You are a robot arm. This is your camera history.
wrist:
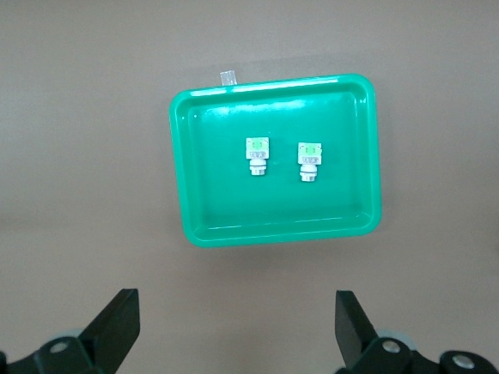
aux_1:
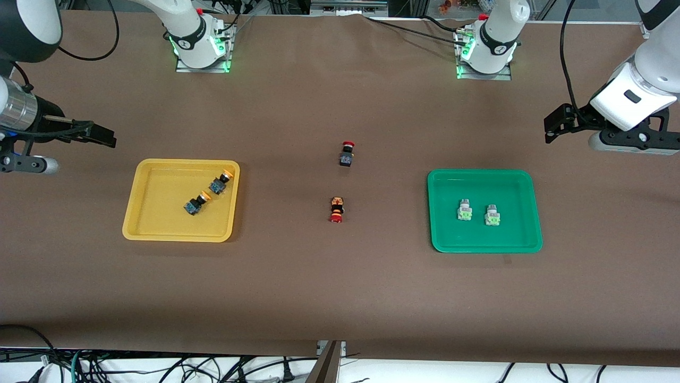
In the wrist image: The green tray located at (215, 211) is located 42 centimetres from the end effector's fingertips.
